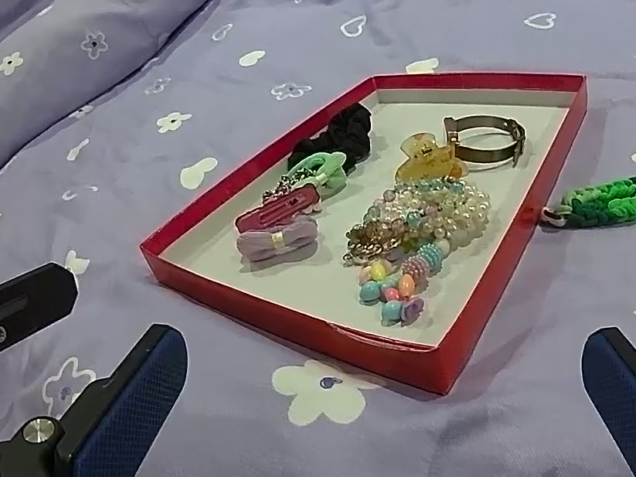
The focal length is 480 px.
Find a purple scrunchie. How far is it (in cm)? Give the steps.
Position in the image: (256, 245)
Edges: (238, 250), (317, 228)
Apparent size = √((317 − 238)² + (250 − 228)²) = 82 px
True size ≈ 4.9 cm
Depth = focal length × true size / apparent size = 480 × 4.9 / 82 = 28.7 cm
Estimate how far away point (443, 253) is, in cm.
24.7
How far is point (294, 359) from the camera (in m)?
0.192
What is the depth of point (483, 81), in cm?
40.8
